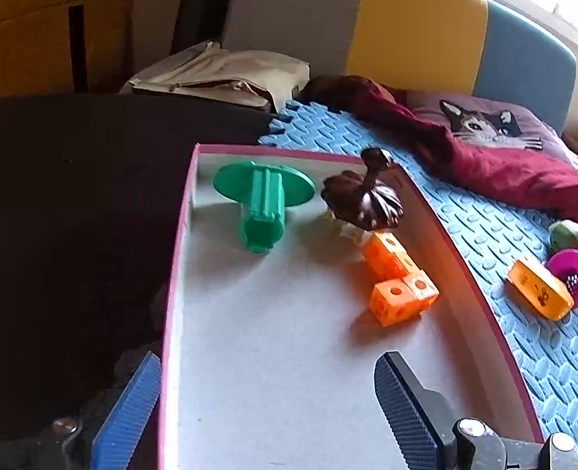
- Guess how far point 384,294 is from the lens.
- ~20.0 cm
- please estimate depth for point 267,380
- ~16.7 cm
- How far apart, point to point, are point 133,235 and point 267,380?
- ~15.7 cm
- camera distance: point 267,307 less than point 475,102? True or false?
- True
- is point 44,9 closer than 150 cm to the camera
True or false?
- True
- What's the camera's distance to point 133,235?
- ~25.1 cm
